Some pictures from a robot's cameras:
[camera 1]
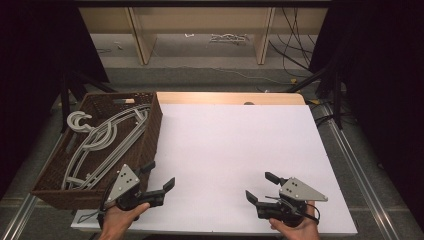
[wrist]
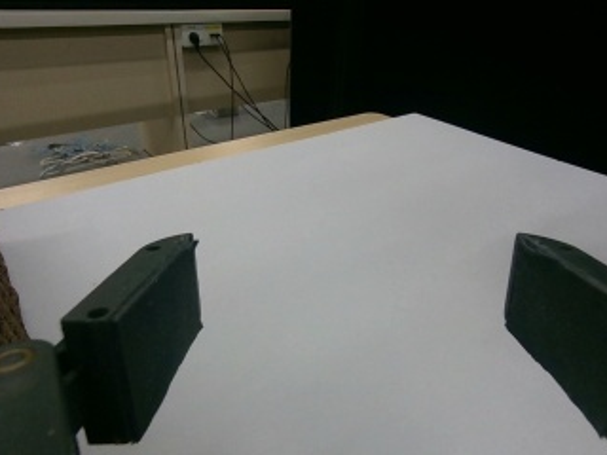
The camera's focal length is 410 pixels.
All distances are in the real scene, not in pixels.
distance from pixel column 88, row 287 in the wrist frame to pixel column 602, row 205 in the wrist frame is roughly 50.2cm
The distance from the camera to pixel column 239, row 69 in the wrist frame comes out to 175.9cm.
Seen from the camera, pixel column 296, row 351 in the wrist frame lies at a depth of 25.5cm.
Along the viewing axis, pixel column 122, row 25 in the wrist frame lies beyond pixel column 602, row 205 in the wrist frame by 101.6cm.
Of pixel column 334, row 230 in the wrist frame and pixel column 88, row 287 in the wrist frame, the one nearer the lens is pixel column 88, row 287 in the wrist frame.
